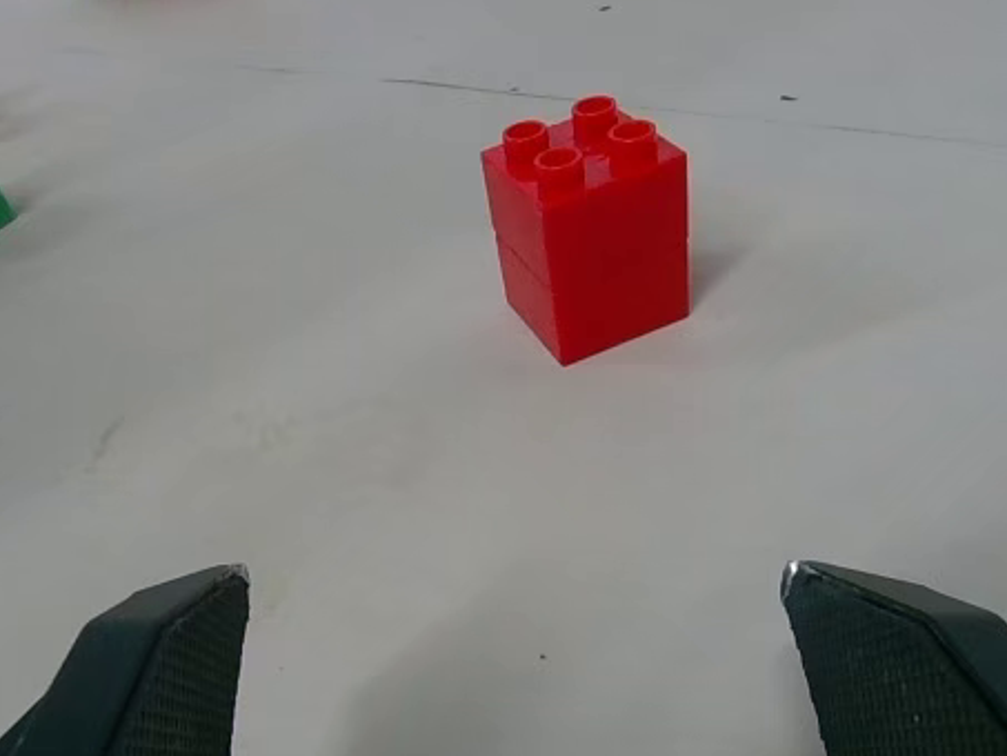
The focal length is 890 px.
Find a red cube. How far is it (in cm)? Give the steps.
Location: (592, 230)
Opposite edges: (573, 108), (617, 344)
Size in pixels = √((617 − 573)² + (344 − 108)²) = 240 px
Actual size ≈ 4.5 cm
Distance = focal length × actual size / size in pixels = 890 × 4.5 / 240 = 16.7 cm
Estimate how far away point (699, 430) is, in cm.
15.2
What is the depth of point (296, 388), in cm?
18.8
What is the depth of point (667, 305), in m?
0.173
